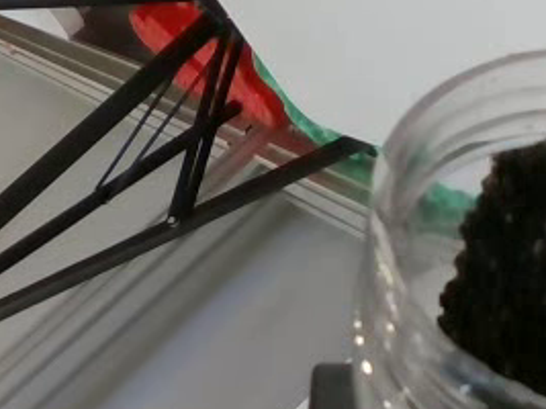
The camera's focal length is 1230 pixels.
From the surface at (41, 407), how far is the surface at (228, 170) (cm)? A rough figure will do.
29 centimetres
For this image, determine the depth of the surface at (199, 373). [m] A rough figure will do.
1.11 metres
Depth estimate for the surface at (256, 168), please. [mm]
1216 millimetres
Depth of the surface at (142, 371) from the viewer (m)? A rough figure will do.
1.16 metres
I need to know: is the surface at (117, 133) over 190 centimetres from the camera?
no
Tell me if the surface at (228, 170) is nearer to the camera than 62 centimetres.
no
